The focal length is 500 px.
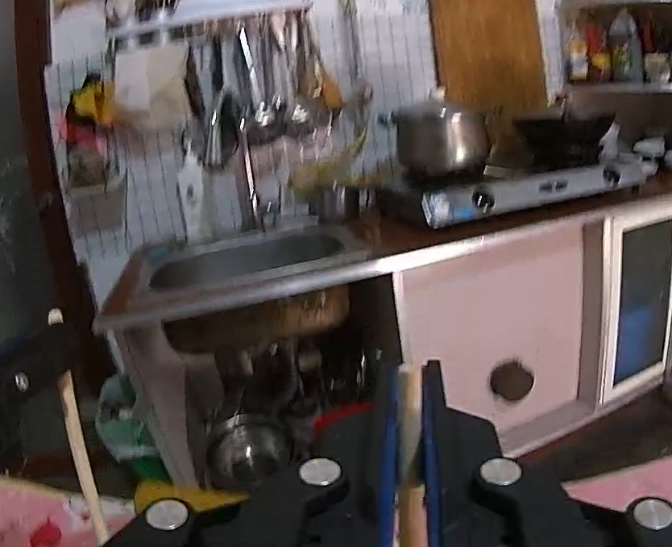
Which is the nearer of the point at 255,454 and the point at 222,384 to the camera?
the point at 255,454

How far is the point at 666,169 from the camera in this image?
1483 mm

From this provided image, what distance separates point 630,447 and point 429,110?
3.775ft

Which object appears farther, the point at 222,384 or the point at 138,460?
the point at 222,384

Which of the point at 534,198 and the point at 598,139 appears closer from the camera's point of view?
the point at 534,198

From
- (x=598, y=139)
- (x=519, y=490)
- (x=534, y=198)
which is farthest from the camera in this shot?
(x=598, y=139)

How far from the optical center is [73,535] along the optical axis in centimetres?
35.0

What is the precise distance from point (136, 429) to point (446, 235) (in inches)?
35.91

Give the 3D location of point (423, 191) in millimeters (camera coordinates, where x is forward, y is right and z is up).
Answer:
(1134, 202, 190)

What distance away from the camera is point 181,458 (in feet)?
3.590

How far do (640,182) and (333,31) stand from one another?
1039 mm

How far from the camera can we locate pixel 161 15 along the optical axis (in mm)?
1193

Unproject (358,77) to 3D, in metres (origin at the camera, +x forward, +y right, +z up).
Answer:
(1.412, 0.059, 0.587)

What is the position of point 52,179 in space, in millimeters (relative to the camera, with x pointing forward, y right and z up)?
(1326, -878, 268)

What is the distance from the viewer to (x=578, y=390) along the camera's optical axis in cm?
137.3

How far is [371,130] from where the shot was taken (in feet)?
4.846

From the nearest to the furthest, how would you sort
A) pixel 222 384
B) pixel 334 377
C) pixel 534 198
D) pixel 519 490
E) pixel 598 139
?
pixel 519 490 < pixel 534 198 < pixel 598 139 < pixel 334 377 < pixel 222 384

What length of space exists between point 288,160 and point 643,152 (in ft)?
4.328

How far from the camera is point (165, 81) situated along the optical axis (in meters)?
1.195

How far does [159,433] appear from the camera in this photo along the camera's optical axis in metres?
0.994

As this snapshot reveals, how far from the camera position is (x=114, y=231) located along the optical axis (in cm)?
141.2

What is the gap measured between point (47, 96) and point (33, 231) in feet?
1.359

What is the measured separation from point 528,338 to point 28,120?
1592mm
